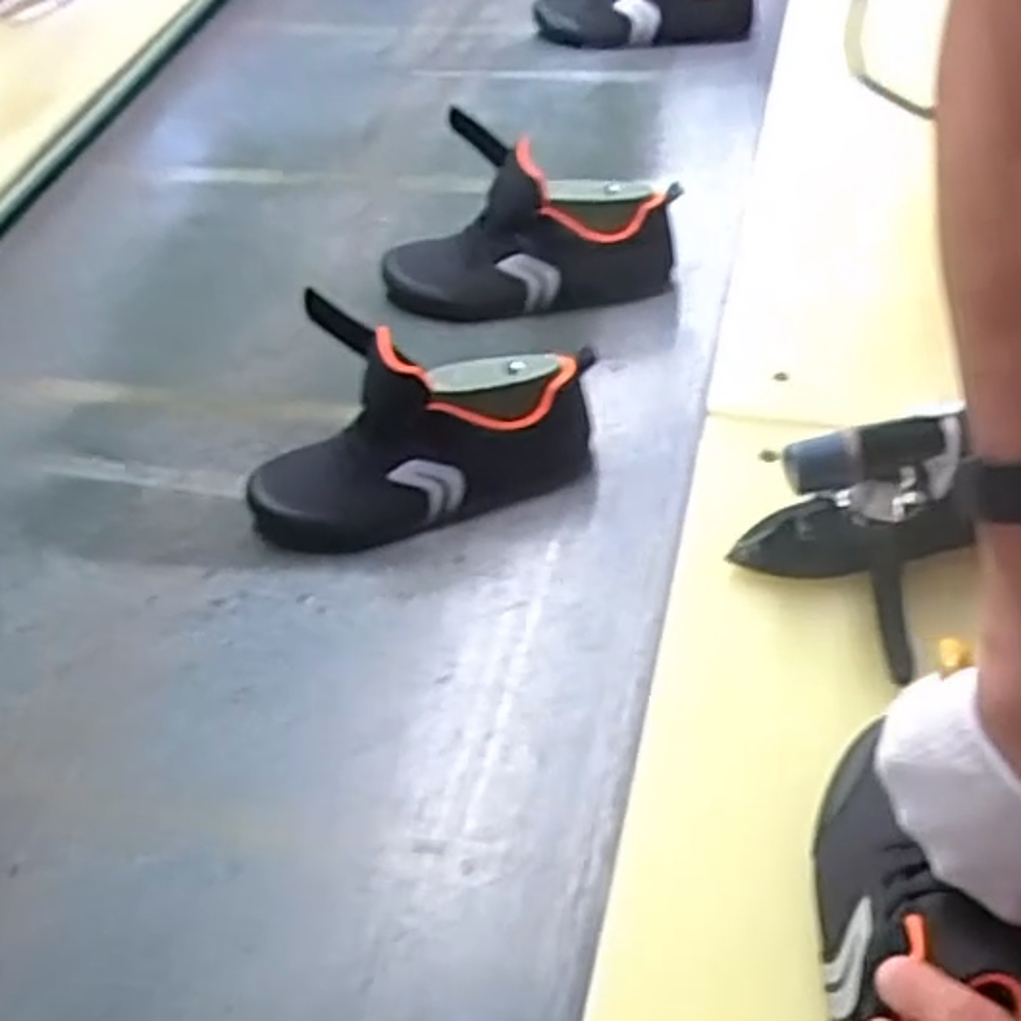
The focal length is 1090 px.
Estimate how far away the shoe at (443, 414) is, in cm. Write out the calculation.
Opposite edges: (250, 475), (588, 472)
Physical span across the view ≈ 24.9 cm
Span in the image = √((588 - 250)² + (475 - 472)²) = 338 px
Distance = focal length × physical span / span in the image = 1090 × 24.9 / 338 = 80.3 cm
